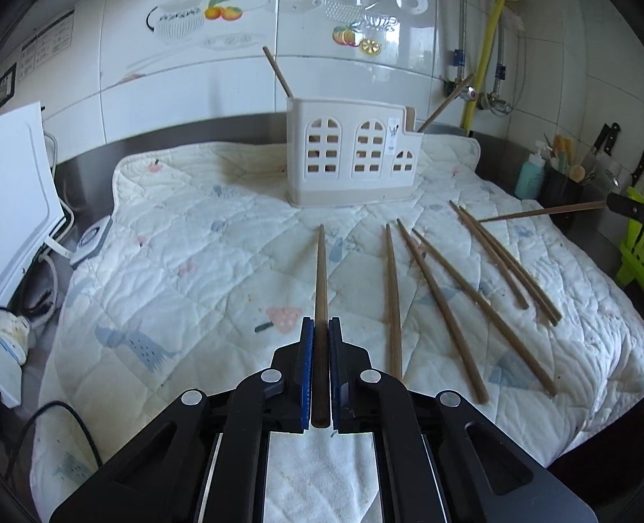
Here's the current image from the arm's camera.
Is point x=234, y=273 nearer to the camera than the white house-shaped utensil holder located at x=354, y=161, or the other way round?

Point x=234, y=273

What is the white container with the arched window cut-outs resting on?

It is resting on the white quilted mat.

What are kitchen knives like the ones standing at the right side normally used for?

Cutting food

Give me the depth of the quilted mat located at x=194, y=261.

235mm

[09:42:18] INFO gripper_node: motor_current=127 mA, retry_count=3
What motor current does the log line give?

127 mA

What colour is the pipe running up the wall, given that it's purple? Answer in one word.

Yellow

